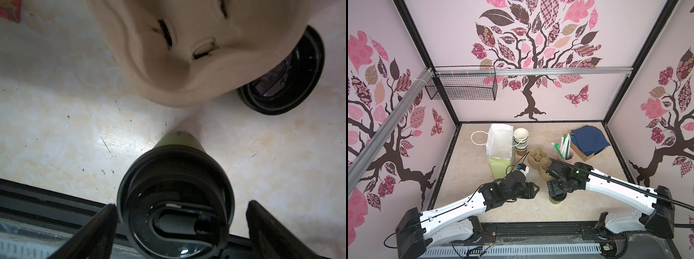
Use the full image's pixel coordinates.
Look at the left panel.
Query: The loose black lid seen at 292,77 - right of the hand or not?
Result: yes
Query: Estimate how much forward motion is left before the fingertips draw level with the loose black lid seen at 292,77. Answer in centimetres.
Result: 12.6
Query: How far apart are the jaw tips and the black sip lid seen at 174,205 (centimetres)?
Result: 0.4
